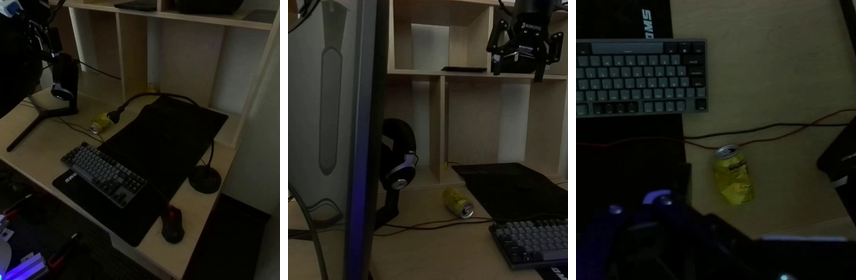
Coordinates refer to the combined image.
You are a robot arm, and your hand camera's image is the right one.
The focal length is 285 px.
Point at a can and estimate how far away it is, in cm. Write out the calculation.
Location: (734, 177)
Opposite edges: (724, 147), (740, 205)
Apparent span = √((740 - 724)² + (205 - 147)²) = 60 px
Actual span ≈ 12.6 cm
Distance = focal length × actual span / apparent span = 285 × 12.6 / 60 = 59.9 cm
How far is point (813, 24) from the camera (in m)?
0.547
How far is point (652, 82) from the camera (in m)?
0.517
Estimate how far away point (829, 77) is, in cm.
59.3
